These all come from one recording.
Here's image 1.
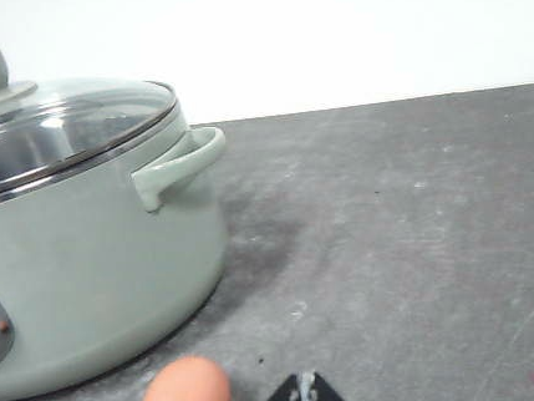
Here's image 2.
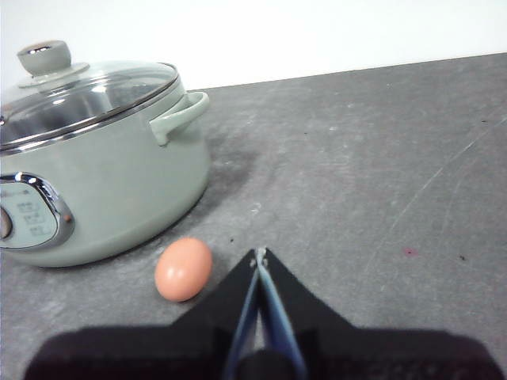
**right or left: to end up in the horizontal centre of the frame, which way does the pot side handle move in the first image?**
Right.

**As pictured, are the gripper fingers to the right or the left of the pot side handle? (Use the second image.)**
Right.

